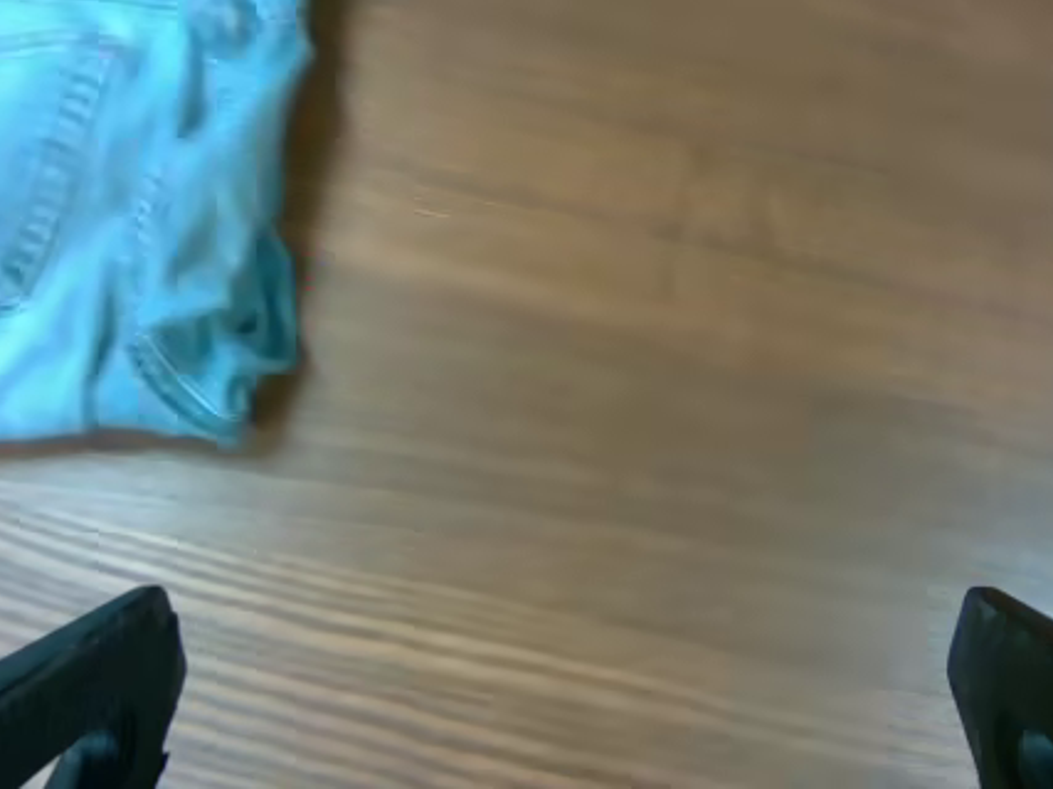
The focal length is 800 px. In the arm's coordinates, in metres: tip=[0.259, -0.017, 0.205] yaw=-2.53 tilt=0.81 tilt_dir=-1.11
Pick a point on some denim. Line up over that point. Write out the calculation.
Denim: pixel (48, 48)
Spot straight below the gripper: (476, 627)
Offset right in the image ≈ -0.170 m
Offset up in the image ≈ 0.197 m
Image right, in the arm's axes = (cos(yaw), sin(yaw)) = (cos(-2.53), sin(-2.53)) = (-0.819, -0.574)
Image up, in the arm's axes = (-sin(yaw), cos(yaw)) = (0.574, -0.819)
Move = offset right · image right + offset up · image up = -0.170 · (-0.819, -0.574) + 0.197 · (0.574, -0.819) = (0.252, -0.064) m
Goal = tip + move = (0.259, -0.017) + (0.252, -0.064) = (0.511, -0.081) m
Distance to move = √(0.252² + (-0.064)²) = 0.260 m
Already lined up (within 0.02 m)? 0.260 ≥ 0.02, so no
